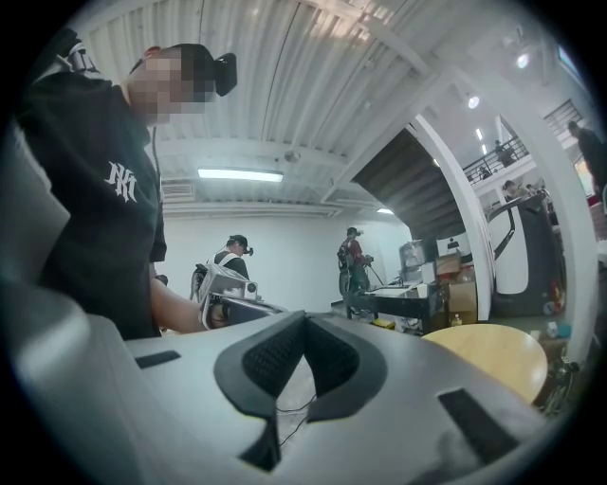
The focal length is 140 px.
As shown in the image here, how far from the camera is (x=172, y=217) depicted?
246.0 centimetres

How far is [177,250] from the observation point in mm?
2387

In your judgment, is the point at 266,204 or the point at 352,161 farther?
the point at 266,204

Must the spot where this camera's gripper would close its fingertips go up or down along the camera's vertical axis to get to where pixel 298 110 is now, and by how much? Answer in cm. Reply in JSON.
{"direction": "up", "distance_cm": 155.4}

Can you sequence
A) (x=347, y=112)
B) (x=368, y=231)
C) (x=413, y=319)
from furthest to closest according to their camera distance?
(x=368, y=231), (x=347, y=112), (x=413, y=319)

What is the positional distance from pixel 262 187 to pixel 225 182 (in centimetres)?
70.6

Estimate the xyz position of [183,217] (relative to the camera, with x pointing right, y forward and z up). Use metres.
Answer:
(-2.578, 2.544, 0.504)

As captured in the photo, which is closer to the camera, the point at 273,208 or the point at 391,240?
the point at 273,208

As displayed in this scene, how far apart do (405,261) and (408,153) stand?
1.77 metres

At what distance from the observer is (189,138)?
1.32m

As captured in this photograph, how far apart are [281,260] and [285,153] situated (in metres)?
2.08

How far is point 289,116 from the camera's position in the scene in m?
1.38

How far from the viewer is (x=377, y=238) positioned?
4.16 meters

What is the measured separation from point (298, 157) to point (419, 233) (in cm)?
306.6

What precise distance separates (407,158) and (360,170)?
0.79 metres

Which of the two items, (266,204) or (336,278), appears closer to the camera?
(266,204)

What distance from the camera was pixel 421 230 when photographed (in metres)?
2.69

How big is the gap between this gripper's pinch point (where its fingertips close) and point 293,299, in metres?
3.00

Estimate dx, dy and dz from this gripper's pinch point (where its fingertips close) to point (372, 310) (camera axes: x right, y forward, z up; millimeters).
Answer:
(634, 1063, -584)

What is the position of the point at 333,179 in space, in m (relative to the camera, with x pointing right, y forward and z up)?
(0.568, 2.598, 1.175)

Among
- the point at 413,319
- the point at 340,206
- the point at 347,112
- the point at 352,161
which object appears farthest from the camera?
the point at 340,206

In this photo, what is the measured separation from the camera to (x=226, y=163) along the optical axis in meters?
1.89

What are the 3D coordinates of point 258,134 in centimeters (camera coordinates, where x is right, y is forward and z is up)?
(-58.4, 157.0, 137.1)

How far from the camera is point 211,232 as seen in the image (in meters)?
2.72

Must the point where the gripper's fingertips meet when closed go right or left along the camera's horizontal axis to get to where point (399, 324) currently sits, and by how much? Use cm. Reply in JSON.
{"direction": "right", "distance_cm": 100.0}

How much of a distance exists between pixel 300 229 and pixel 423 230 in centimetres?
283.8

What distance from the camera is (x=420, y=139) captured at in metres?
1.55
